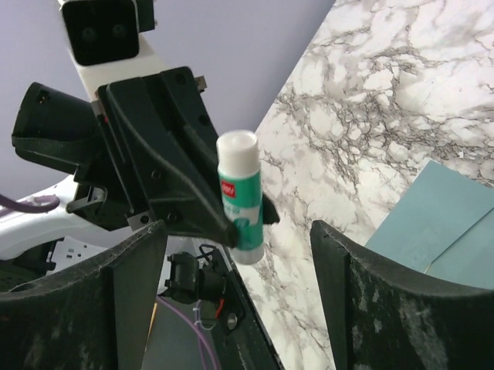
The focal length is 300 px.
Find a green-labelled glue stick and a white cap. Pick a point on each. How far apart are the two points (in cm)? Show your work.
Green-labelled glue stick: pixel (239, 166), depth: about 12.8 cm
White cap: pixel (237, 146), depth: about 12.5 cm
Gap in the image plane: about 0.8 cm
Depth gap = 12.8 - 12.5 = 0.3 cm
Straight-line distance = sqrt(gap in the image plane^2 + depth gap^2) = sqrt(0.8^2 + 0.3^2) = 0.9 cm
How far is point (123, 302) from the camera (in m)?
0.098
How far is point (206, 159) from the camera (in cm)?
17.9
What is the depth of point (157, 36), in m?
0.636
